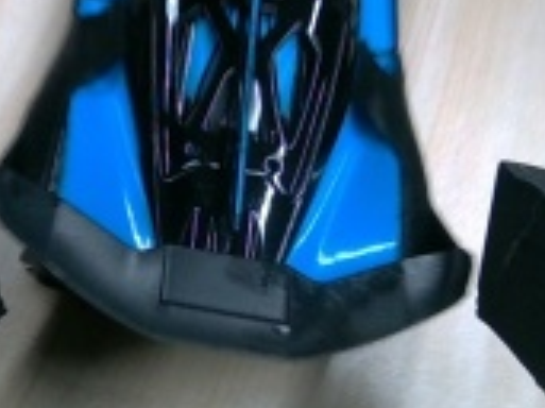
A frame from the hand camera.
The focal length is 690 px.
**Let me know the depth of the point at x=173, y=27. I need it in inches.**
3.9 in.

**Does the blue-and-black plastic toy car near x=237, y=78 sit beyond the 2.5 in mark from the camera? (yes/no)**
Yes.

**Please determine how far apart the point at x=173, y=27 and the blue-and-black plastic toy car near x=237, y=78 are. I need it in inches.**
0.5 in.

**If I'm looking through this camera, how far away is the point at x=148, y=221? I need it in inches.**
3.4 in.

**Which is farther away in this picture, the point at x=148, y=301 or the point at x=100, y=317?**
The point at x=100, y=317.

**So is the point at x=441, y=176 further from the camera than 4 in, would you say? (yes/no)**
Yes.

